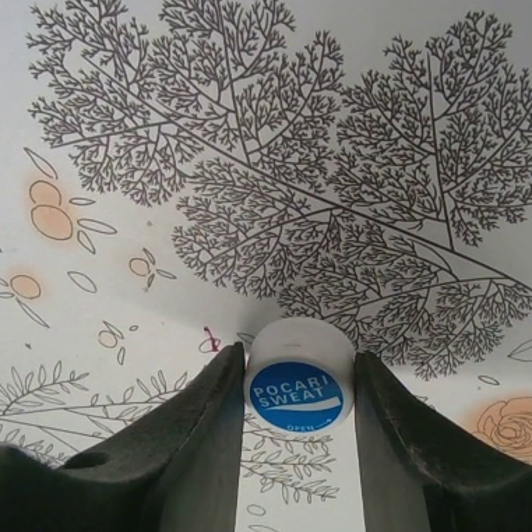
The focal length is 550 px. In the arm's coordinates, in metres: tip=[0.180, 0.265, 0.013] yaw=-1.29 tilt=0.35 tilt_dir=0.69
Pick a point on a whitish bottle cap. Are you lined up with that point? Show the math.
Whitish bottle cap: pixel (298, 393)
Spot straight below the gripper: (300, 360)
Offset right in the image ≈ 0.001 m
Offset up in the image ≈ 0.001 m
Image right, in the arm's axes = (cos(yaw), sin(yaw)) = (cos(-1.29), sin(-1.29)) = (0.277, -0.961)
Image up, in the arm's axes = (-sin(yaw), cos(yaw)) = (0.961, 0.277)
Move = offset right × image right + offset up × image up = 0.001 × (0.277, -0.961) + 0.001 × (0.961, 0.277) = (0.001, -0.001) m
Goal = tip + move = (0.180, 0.265) + (0.001, -0.001) = (0.181, 0.264) m
Length of the move = √(0.001² + (-0.001)²) = 0.001 m
Lined up (within 0.02 m)? 0.001 < 0.02, so yes
